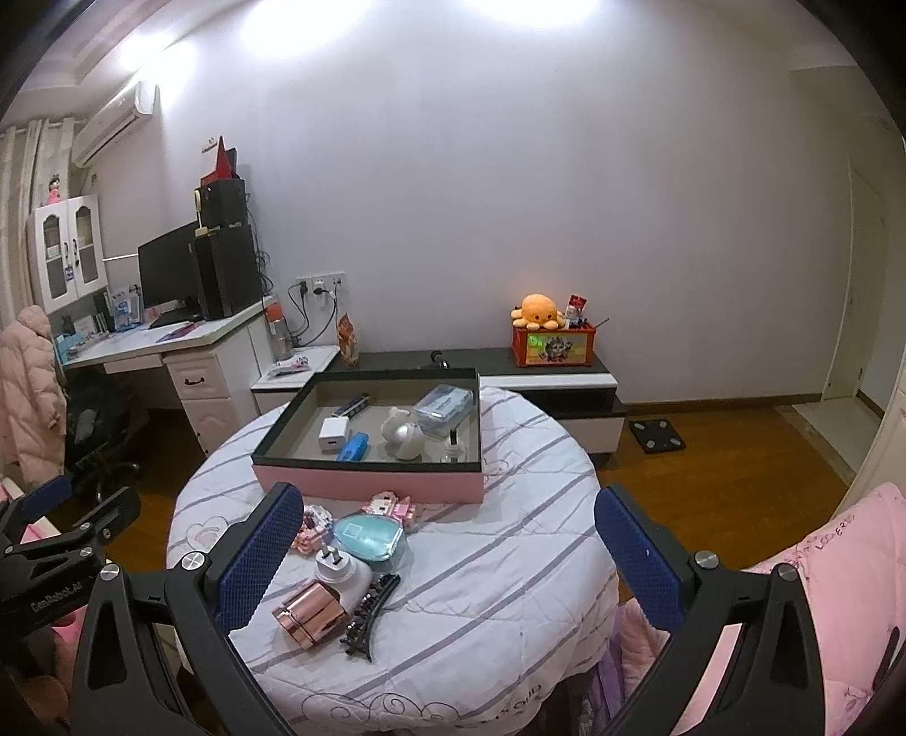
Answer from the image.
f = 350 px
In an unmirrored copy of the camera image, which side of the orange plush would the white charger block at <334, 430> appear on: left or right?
left
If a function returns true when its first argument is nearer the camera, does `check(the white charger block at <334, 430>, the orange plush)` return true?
yes
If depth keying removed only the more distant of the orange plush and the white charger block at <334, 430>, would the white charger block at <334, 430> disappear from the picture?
no
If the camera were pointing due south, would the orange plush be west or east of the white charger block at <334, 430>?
west
